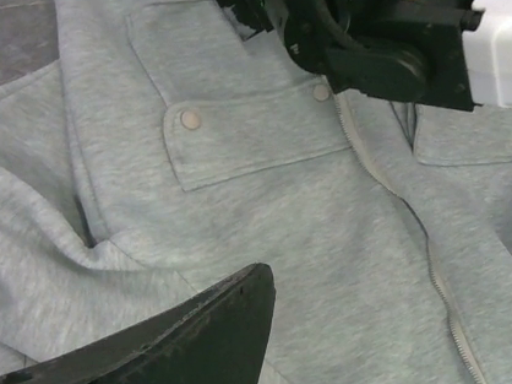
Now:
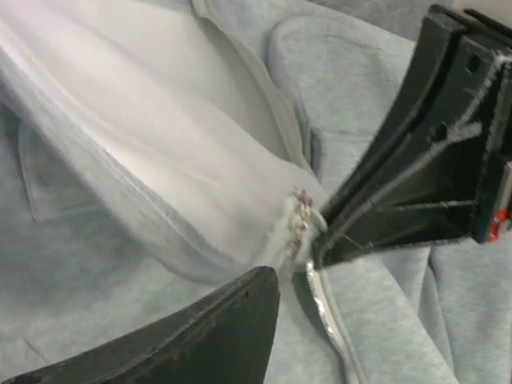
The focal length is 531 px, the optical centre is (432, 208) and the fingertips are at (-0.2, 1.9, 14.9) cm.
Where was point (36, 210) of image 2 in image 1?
[182, 182]
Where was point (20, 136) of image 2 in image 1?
[164, 130]
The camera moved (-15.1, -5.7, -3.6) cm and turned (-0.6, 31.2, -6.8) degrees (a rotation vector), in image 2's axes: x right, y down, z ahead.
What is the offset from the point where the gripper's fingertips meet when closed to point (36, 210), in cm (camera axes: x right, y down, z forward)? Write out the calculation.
In image 1: (182, 182)
Lens distortion: small
Corrected for the turn = (182, 182) rotated by (0.6, -31.2, 6.8) degrees = (-356, 85)
Disparity in x = -356 - 36 = -392 px
Pixels from centre = -356 - 432 = -788 px
Depth = (focal length * move right - pixels from centre * move ahead) / disparity = (531 * (-15.1) - (-788) * (-3.6)) / (-392) = (-8018.1 - 2836.8) / (-392) = -10854.9 / (-392) = 27.7 cm
Right of the camera: about -20.9 cm
Down from the camera: about 0.1 cm
Offset = (right, down, depth) - fingertips = (-20.9, 0.1, 27.7) - (-0.2, 1.9, 14.9) = (-20.7, -1.8, 12.8) cm
Between the fingers? no
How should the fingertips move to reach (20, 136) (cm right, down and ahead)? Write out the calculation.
In image 1: (164, 130)
Lens distortion: small
Corrected for the turn = (164, 130) rotated by (0.6, -31.2, 6.8) degrees = (-392, -8)
Disparity in x = -392 - 20 = -412 px
Pixels from centre = -392 - 432 = -824 px
Depth = (focal length * move right - pixels from centre * move ahead) / disparity = (531 * (-15.1) - (-824) * (-3.6)) / (-412) = (-8018.1 - 2966.4) / (-412) = -10984.5 / (-412) = 26.7 cm
Right of the camera: about -21.0 cm
Down from the camera: about -3.7 cm
Offset = (right, down, depth) - fingertips = (-21.0, -3.7, 26.7) - (-0.2, 1.9, 14.9) = (-20.8, -5.6, 11.8) cm
Between the fingers? no
